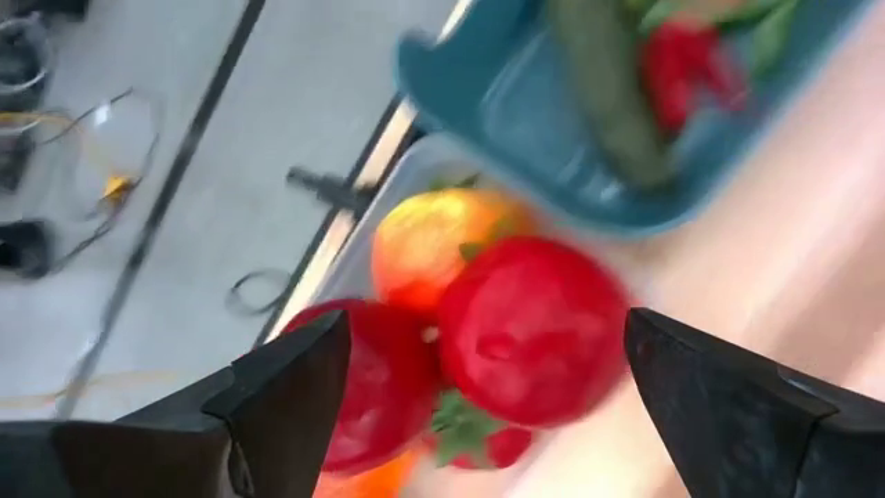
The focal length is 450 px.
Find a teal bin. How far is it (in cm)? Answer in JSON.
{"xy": [484, 85], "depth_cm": 24.9}
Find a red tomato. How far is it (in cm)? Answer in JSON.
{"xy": [533, 305], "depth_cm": 15.2}
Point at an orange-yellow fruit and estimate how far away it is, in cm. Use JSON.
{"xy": [447, 219], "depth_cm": 18.5}
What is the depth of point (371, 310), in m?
0.169
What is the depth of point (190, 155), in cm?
147.8
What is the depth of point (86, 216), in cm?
162.3
